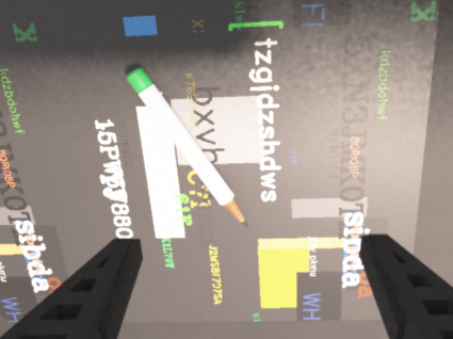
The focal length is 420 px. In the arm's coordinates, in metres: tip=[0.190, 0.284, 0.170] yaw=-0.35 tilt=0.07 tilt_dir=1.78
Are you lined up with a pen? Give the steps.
Pen: pixel (183, 141)
Where the gripper would land: (256, 104)
Error right in the image: about -0.038 m
Error up in the image: about -0.017 m
Image right, in the arm's axes = (cos(yaw), sin(yaw)) = (cos(-0.35), sin(-0.35)) = (0.939, -0.343)
Image up, in the arm's axes = (-sin(yaw), cos(yaw)) = (0.343, 0.939)
Move = error right * image right + error up * image up = -0.038 * (0.939, -0.343) + (-0.017) * (0.343, 0.939) = (-0.042, -0.003) m
Target = tip + move = (0.190, 0.284) + (-0.042, -0.003) = (0.148, 0.281) m
Length of the move = sqrt((-0.042)^2 + (-0.003)^2) = 0.042 m
Lined up (within 0.02 m)? 0.042 >= 0.02, so no
